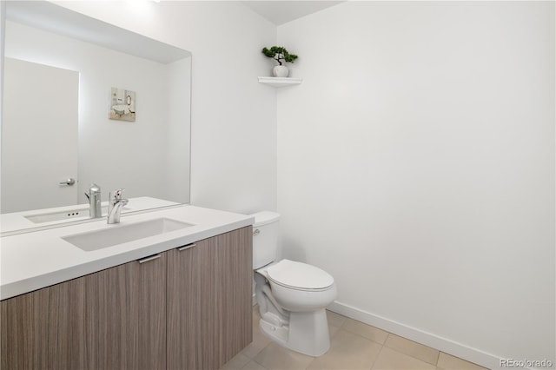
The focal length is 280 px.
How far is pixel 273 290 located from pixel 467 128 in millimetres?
1517

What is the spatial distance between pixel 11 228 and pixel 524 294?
249 cm

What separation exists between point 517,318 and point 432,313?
1.41 ft

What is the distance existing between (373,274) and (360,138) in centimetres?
99

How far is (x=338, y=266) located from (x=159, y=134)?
1598 mm

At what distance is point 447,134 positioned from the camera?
1718 millimetres

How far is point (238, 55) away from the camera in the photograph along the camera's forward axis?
2.10 m

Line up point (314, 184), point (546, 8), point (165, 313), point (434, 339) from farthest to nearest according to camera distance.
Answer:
point (314, 184), point (434, 339), point (546, 8), point (165, 313)

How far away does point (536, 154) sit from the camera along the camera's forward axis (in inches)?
58.6

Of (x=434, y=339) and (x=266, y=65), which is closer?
(x=434, y=339)

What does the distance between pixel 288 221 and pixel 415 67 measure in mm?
1492

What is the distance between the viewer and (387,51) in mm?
1914

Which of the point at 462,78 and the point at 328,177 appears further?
the point at 328,177

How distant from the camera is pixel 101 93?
4.62ft

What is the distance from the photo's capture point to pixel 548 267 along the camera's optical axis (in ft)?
4.85

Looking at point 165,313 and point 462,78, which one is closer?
point 165,313

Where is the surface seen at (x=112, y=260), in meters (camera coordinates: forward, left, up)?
(0.92, 0.54, -0.25)

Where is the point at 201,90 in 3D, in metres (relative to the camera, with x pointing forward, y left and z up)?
(1.86, 0.50, 0.62)

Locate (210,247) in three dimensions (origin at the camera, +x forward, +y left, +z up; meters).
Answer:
(1.26, 0.30, -0.28)

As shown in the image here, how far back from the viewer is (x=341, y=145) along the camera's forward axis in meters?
2.14

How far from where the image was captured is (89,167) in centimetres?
138

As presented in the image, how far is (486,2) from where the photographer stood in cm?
158

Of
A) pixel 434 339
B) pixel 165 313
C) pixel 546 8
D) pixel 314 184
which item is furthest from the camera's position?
pixel 314 184
